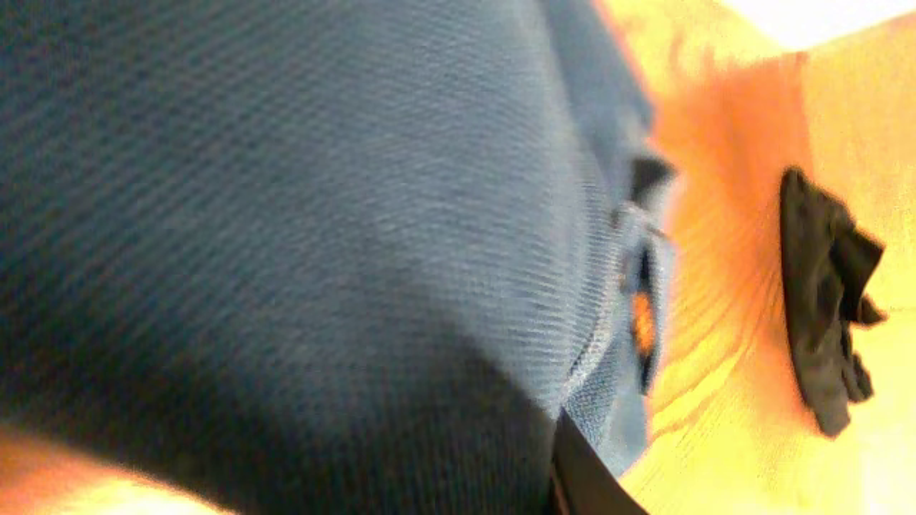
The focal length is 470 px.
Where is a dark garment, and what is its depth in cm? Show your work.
Pixel: (832, 256)
Endpoints: (831, 197), (836, 434)
Apparent size = √((836 - 831)² + (434 - 197)²) = 237 px
Real size ≈ 31.0 cm
Distance from the camera = focal length × real size / apparent size = 470 × 31.0 / 237 = 61.5 cm
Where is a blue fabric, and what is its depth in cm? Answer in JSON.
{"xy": [317, 179], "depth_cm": 9.0}
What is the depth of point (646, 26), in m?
0.339
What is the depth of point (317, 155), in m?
0.091
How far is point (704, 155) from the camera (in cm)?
40.0
